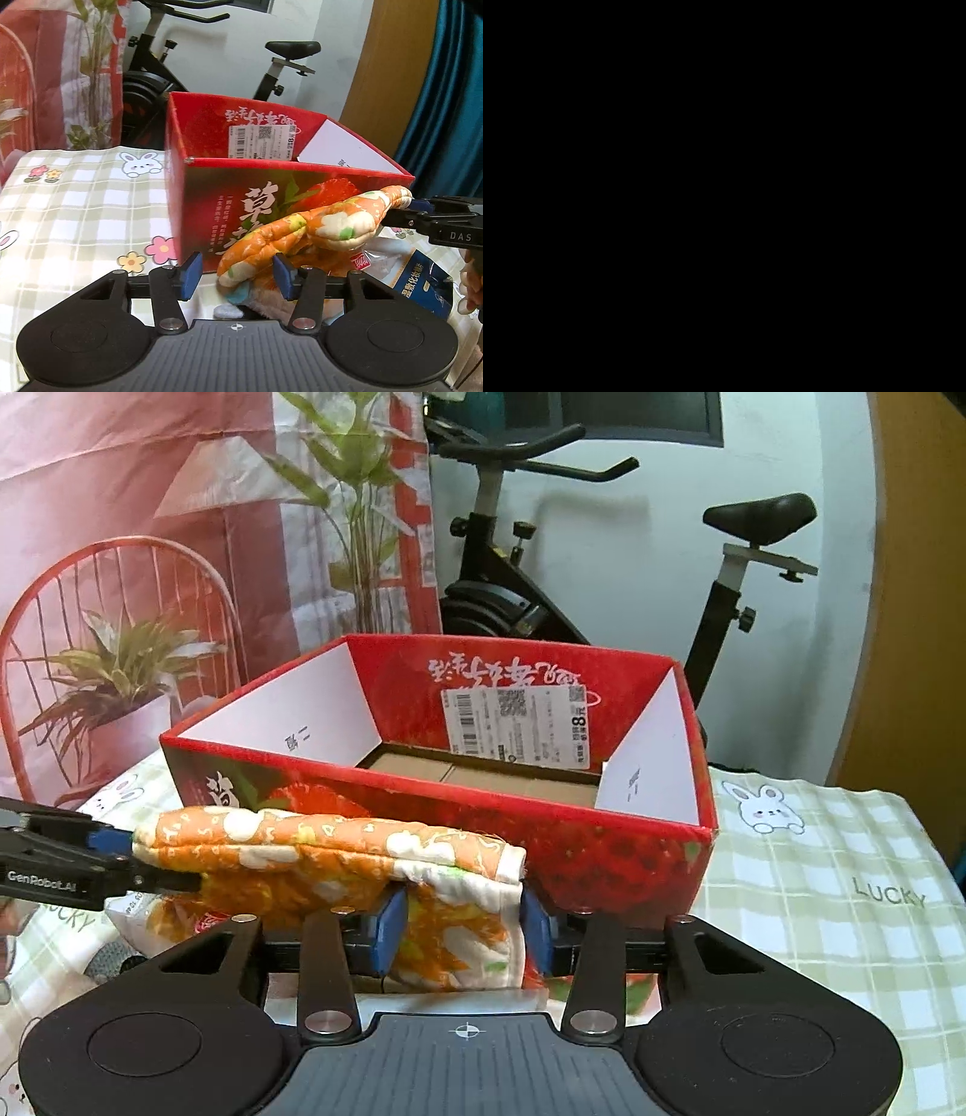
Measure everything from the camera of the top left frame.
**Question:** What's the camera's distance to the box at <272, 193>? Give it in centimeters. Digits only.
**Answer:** 17.7

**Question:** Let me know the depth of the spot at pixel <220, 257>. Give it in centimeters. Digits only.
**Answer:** 21.1

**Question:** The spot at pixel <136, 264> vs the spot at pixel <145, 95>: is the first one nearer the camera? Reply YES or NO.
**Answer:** YES

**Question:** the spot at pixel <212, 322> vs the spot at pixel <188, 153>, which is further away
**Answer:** spot at pixel <188, 153>

